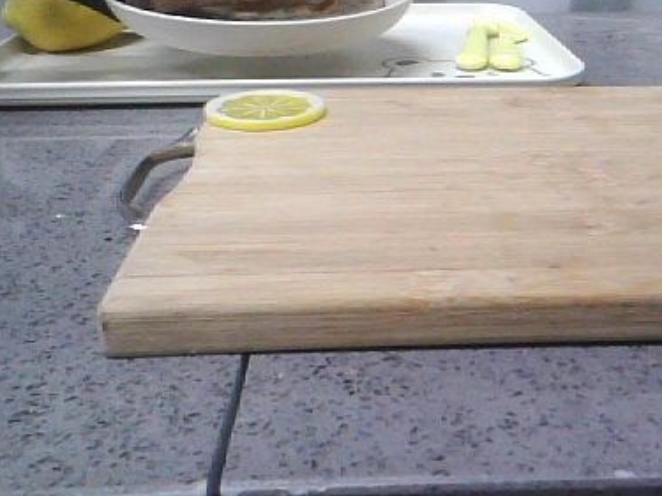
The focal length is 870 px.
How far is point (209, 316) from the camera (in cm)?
25.0
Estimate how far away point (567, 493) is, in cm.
20.9
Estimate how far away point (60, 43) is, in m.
0.597
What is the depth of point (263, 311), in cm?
25.1
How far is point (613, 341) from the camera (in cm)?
26.0
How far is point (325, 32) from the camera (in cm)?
49.0
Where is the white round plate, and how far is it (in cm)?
(260, 37), 47.7 cm
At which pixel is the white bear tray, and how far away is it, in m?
(456, 57), 0.563 m
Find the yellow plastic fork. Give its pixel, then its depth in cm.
(472, 57), 56.1 cm
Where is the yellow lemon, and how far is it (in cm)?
(45, 20), 58.2 cm
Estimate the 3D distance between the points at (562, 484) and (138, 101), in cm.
36.7
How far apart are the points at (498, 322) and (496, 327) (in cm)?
0.2
